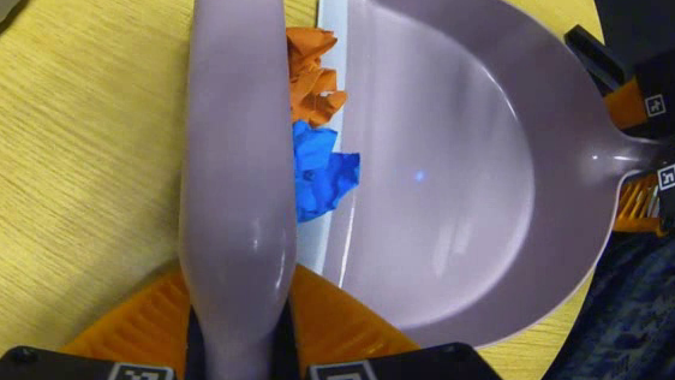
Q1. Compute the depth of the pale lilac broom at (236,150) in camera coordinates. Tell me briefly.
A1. Around 104 millimeters.

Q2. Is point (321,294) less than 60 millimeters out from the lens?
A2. nope

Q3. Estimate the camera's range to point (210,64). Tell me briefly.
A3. Point (210,64) sits about 105 millimeters away.

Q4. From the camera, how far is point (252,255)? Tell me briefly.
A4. It's roughly 102 millimeters from the lens.

